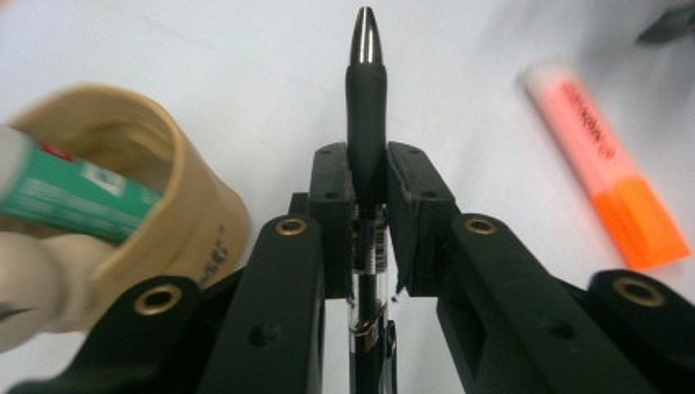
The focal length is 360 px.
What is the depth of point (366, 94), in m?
0.094
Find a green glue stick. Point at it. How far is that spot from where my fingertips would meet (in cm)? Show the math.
Where the fingertips would meet: pixel (363, 182), depth ≈ 10.8 cm
Green glue stick: pixel (61, 192), depth ≈ 10.8 cm
Forward = object depth - fingertip depth = 10.8 - 10.8 = 0.0 cm
Right of the fingertips ≈ -9.3 cm
Down from the fingertips ≈ 0.3 cm
Total distance = √(forward² + right² + down²) = √(0.0² + (-9.3)² + 0.3²) = 9.3 cm
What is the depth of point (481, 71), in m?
0.213
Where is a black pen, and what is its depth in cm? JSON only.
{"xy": [366, 76], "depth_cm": 9.4}
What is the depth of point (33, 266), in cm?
8.2
